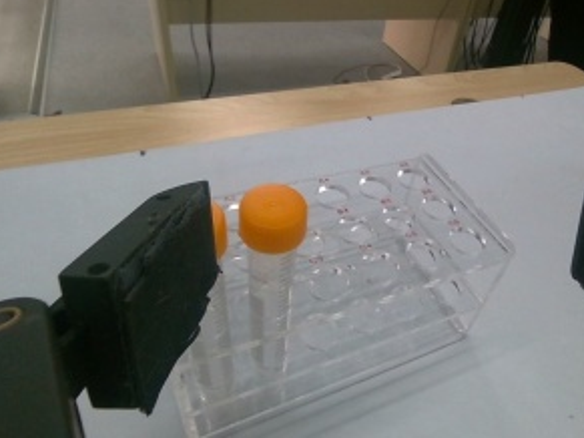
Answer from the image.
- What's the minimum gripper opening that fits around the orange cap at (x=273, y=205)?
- 0.8 inches
